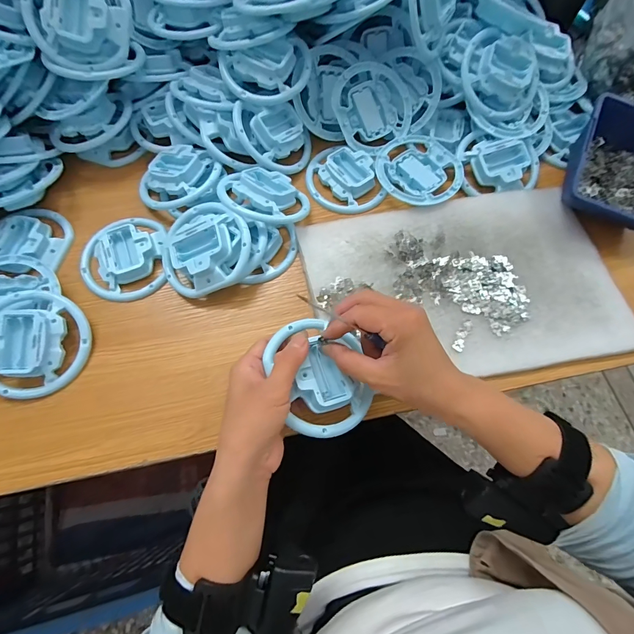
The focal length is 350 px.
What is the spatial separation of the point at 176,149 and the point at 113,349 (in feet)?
0.798

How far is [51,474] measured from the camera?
32.3 cm

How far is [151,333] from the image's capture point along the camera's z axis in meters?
0.370

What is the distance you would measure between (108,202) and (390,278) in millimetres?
357

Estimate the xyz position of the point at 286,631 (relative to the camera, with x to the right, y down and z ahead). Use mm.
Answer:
(-21, 223, 249)

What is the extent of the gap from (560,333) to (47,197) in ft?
1.978

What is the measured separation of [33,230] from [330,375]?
365 millimetres

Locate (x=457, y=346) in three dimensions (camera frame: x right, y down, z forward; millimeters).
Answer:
(144, 30, 363)

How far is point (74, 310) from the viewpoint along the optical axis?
14.09 inches

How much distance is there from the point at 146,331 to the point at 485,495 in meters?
0.351

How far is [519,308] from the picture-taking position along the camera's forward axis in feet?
1.246

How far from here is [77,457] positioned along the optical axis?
0.326 m

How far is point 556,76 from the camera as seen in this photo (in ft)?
1.519

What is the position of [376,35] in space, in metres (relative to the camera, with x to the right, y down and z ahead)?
(0.075, -0.355, 0.444)

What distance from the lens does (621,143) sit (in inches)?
16.86

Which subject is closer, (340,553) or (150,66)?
(340,553)

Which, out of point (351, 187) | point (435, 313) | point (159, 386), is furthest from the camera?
point (351, 187)

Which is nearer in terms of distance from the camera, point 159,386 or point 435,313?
point 159,386

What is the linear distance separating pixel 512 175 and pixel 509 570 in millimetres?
412

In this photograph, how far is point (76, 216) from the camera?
0.423 metres

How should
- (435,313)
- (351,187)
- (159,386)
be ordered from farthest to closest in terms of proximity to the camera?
(351,187) > (435,313) > (159,386)

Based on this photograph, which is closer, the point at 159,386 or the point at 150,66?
the point at 159,386

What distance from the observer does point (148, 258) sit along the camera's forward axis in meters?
0.388
